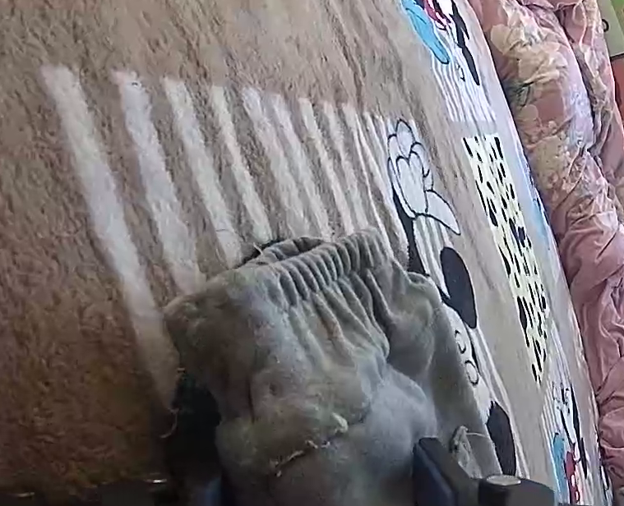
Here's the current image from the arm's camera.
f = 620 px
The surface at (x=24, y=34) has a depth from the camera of 12.3 cm.
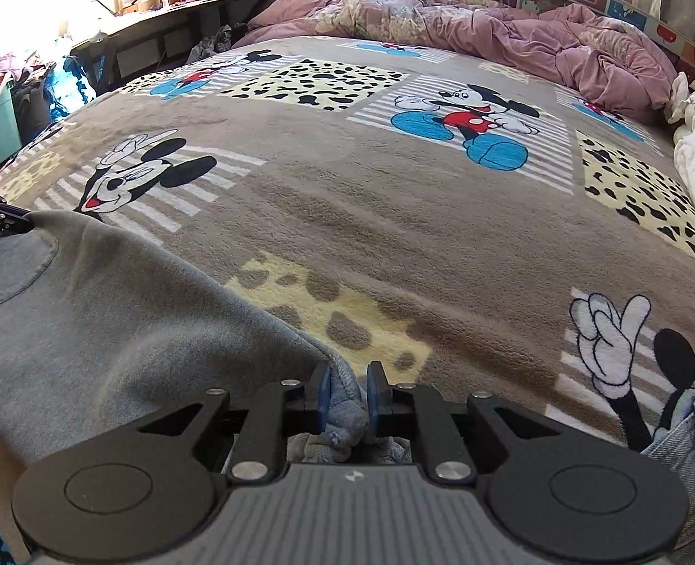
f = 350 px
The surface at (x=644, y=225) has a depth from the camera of 29.8 cm.
